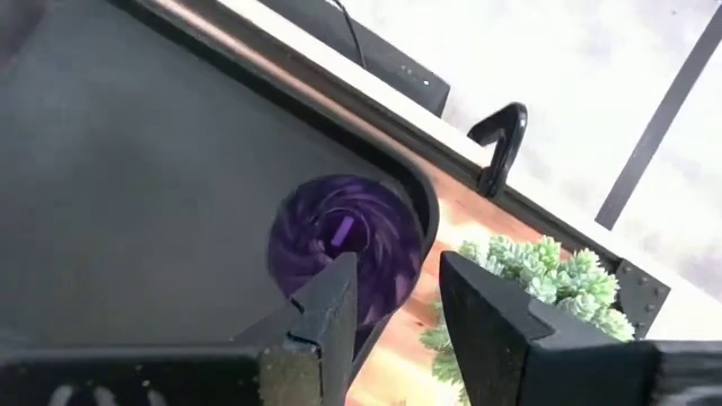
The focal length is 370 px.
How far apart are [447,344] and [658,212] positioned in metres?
1.381

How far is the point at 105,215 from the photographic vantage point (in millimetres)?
350

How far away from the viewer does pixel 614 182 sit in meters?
1.260

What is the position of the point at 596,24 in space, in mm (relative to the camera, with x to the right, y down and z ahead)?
(800, -632, 1276)

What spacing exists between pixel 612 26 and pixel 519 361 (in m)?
1.613

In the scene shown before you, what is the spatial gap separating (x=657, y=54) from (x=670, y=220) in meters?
0.591

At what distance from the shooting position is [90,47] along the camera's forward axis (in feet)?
1.156

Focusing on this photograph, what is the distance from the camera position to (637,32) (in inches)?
50.65

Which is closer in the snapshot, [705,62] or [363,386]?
[363,386]

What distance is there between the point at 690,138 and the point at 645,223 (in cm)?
35.4

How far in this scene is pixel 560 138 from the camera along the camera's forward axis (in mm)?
1250

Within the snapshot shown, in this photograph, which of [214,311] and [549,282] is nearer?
[549,282]

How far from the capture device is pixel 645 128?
127.7cm

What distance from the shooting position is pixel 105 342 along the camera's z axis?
347 mm

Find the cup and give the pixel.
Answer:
(335, 250)

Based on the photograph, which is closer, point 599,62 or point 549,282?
point 549,282

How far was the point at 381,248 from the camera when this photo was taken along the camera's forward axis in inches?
8.52

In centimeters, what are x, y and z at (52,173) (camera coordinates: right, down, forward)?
(-30.3, -2.9, 34.7)
